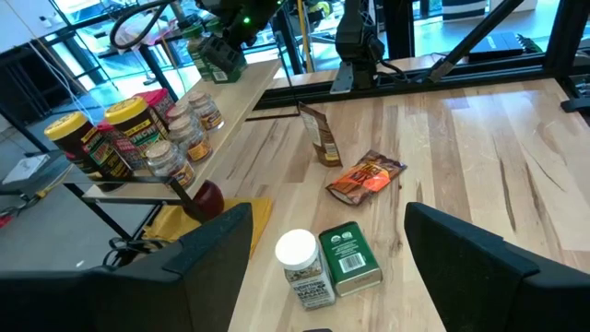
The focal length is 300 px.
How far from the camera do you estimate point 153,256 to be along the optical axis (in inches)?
2.62

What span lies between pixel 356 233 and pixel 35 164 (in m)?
3.328

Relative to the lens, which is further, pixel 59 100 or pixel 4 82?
pixel 59 100

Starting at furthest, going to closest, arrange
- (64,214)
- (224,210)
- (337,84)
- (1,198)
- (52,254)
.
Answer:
(1,198) → (64,214) → (52,254) → (337,84) → (224,210)

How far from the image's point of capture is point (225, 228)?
0.082 metres

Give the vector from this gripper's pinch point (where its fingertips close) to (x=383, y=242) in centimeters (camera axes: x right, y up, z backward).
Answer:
(11.1, -8.3, -30.7)

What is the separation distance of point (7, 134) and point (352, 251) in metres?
4.599

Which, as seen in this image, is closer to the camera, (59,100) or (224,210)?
(224,210)

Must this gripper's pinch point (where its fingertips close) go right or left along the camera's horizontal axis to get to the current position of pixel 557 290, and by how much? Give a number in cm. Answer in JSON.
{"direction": "right", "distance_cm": 3.5}

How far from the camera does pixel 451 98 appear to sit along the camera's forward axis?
0.617 meters

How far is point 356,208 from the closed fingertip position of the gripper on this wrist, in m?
0.375

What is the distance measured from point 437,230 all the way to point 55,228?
104.97 inches

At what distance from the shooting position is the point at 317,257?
1.056 feet

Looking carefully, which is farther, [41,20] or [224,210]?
[41,20]

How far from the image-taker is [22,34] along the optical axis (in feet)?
10.577

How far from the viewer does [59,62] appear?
3.599m

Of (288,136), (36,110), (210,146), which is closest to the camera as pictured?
(210,146)

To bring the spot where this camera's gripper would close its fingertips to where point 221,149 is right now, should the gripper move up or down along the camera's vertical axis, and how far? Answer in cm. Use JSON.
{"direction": "up", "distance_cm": 4.7}

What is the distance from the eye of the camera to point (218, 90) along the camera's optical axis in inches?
23.65

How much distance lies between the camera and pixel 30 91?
359.0cm

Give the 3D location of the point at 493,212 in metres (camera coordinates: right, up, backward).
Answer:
(0.266, -0.059, -0.402)

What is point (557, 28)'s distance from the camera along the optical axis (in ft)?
1.740

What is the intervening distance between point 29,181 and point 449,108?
10.630 feet

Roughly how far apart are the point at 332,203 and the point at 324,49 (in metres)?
2.747

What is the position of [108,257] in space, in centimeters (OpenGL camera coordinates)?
(-33.4, -15.7, -52.1)

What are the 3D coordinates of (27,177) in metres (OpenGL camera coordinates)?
(-2.303, -0.074, -2.511)

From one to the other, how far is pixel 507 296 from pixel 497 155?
498mm
